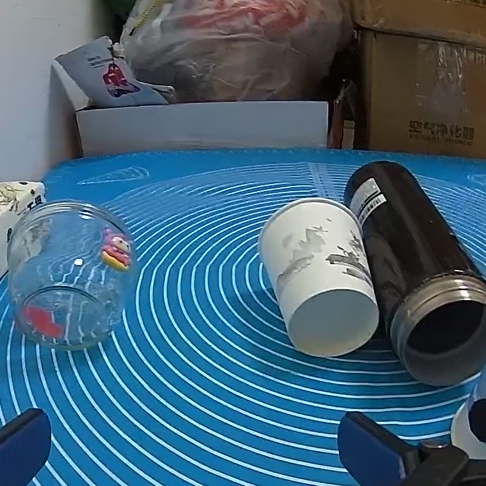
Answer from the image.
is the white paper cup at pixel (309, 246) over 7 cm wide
No
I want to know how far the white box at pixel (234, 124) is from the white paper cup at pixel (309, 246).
40.6 cm or so.
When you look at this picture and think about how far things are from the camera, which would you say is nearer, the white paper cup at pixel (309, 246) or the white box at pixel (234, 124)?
The white paper cup is closest.
